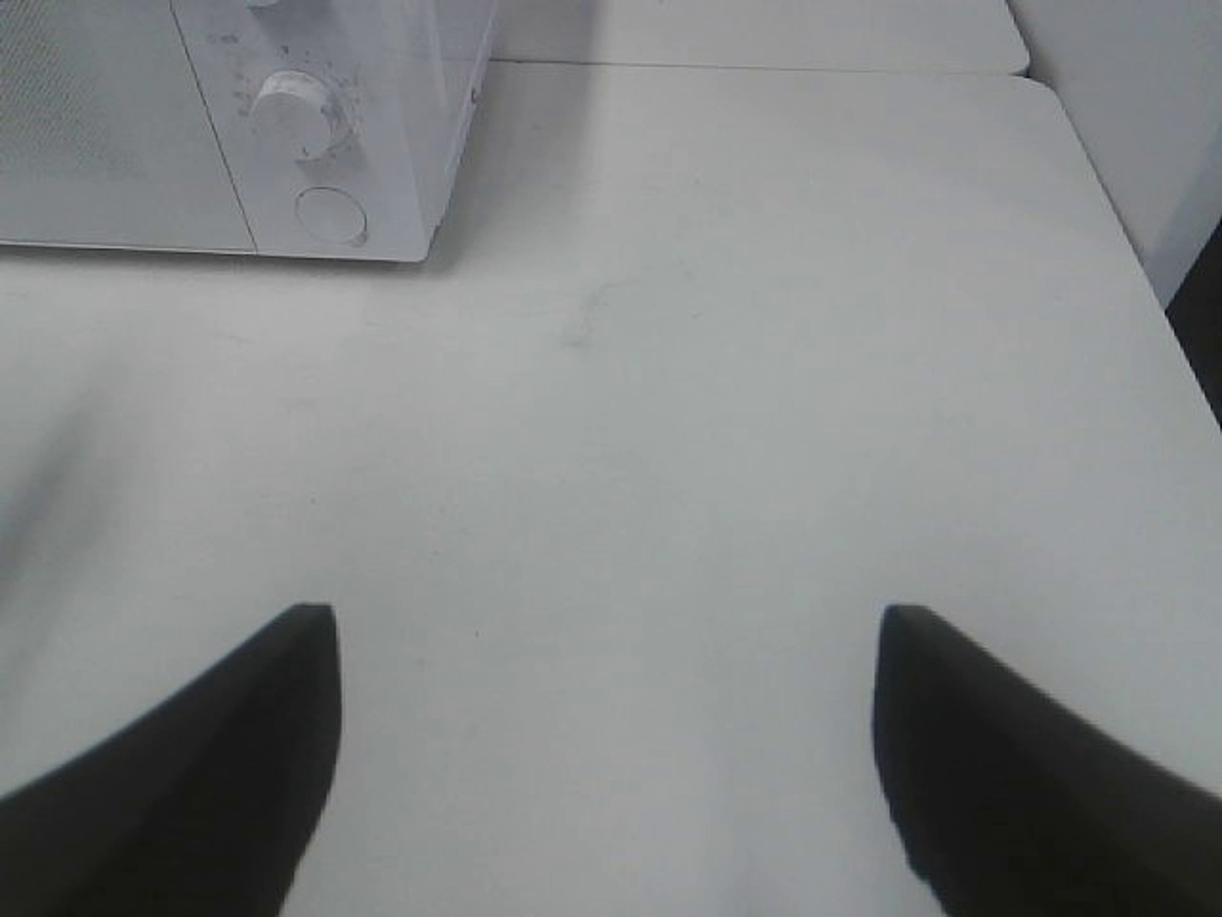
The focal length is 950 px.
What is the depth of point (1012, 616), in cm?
39.4
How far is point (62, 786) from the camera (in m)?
0.076
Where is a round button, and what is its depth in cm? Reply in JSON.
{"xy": [333, 218], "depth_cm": 50.0}
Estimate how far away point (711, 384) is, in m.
0.482
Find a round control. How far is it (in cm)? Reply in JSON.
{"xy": [298, 109], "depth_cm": 43.5}
